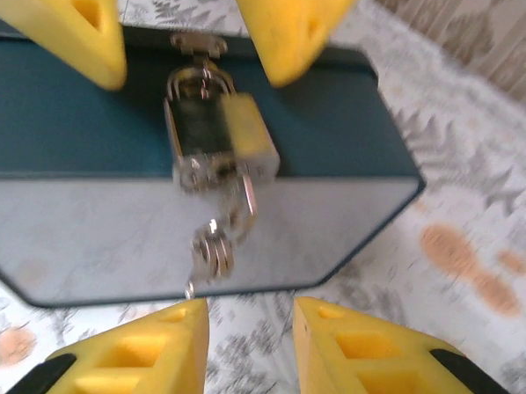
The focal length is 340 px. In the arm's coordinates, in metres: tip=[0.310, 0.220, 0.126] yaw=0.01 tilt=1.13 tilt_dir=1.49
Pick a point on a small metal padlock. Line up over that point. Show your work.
Small metal padlock: at (223, 150)
Where the gripper would land: (210, 386)
Offset right in the image: about -0.012 m, ignoring height (the point only appears right of the landing spot because of the viewpoint)
Offset up in the image: about 0.034 m
Image right, in the arm's axes = (cos(yaw), sin(yaw)) = (cos(0.01), sin(0.01)) = (1.000, 0.010)
Image up, in the arm's axes = (-sin(yaw), cos(yaw)) = (-0.010, 1.000)
Move = offset right * image right + offset up * image up = -0.012 * (1.000, 0.010) + 0.034 * (-0.010, 1.000) = (-0.012, 0.034) m
New position = tip + move = (0.310, 0.220) + (-0.012, 0.034) = (0.298, 0.254) m
Length of the move = sqrt((-0.012)^2 + 0.034^2) = 0.036 m
Already lined up (within 0.02 m)? 0.036 >= 0.02, so no
